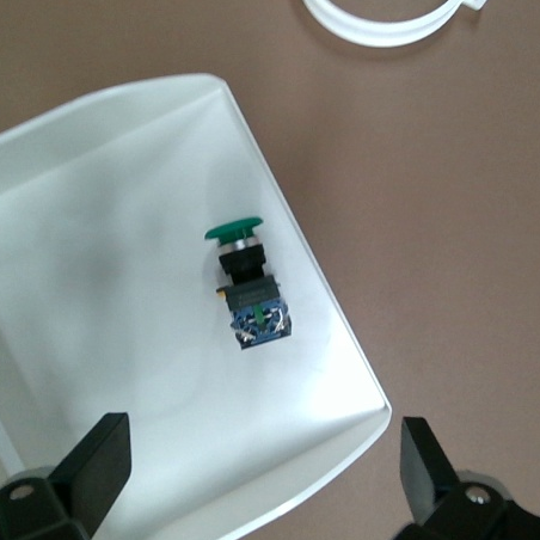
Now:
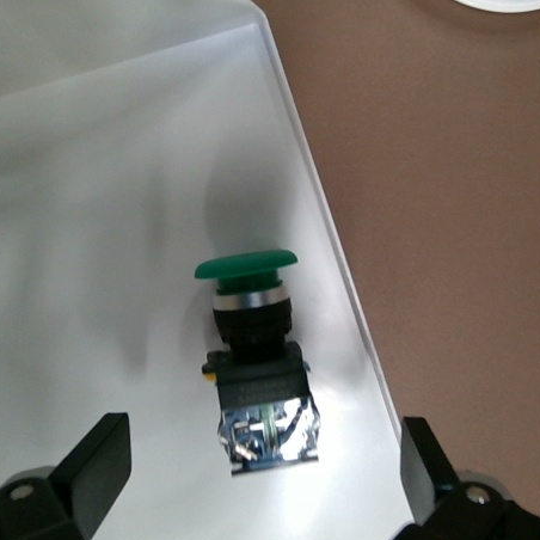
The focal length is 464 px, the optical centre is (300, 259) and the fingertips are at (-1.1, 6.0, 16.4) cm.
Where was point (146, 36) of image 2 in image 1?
[154, 110]
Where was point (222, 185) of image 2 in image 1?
[215, 187]
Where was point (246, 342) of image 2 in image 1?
[239, 270]
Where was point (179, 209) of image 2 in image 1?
[191, 205]
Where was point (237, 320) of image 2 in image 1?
[231, 258]
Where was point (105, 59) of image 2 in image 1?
[130, 127]
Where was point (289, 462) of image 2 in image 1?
[274, 338]
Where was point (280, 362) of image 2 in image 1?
[260, 279]
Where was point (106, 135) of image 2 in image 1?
[140, 171]
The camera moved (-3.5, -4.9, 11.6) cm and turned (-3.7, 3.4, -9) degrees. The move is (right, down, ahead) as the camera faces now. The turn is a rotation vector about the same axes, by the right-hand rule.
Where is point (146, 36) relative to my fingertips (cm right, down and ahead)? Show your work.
Same point in image 1: (154, 110)
Lens distortion: small, but the shift is too small to rely on once the turn is undone
Depth ≈ 18.5 cm
Right of the camera = (x − centre x) × depth / focal length = (146 − 300) × 18.5 / 464 = -6.1 cm
Down from the camera = (y − centre y) × depth / focal length = (36 − 259) × 18.5 / 464 = -8.9 cm
Offset = (right, down, depth) − fingertips = (-6.1, -8.9, 18.5) − (-1.1, 6.0, 16.4) = (-5.0, -14.9, 2.1) cm
Between the fingers? no
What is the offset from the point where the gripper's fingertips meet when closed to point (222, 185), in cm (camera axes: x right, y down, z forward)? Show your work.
Same point in image 1: (215, 187)
Lens distortion: small
Corrected for the turn = (215, 187) rotated by (3.7, -3.4, 9) degrees = (200, 140)
Shift in y = 140 − 185 = -45 px
Pixels from centre = 140 − 259 = -119 px
Depth = (focal length × move down − pixels from centre × move ahead) / shift = (464 × (-4.9) − (-119) × 11.6) / (-45) = (-2273.6 − (-1380.4)) / (-45) = -893.2 / (-45) = 19.8 cm
Right of the camera = (x − centre x) × depth / focal length = (222 − 300) × 19.8 / 464 = -3.3 cm
Down from the camera = (y − centre y) × depth / focal length = (185 − 259) × 19.8 / 464 = -3.2 cm
Offset = (right, down, depth) − fingertips = (-3.3, -3.2, 19.8) − (-1.1, 6.0, 16.4) = (-2.2, -9.2, 3.4) cm
Between the fingers? no
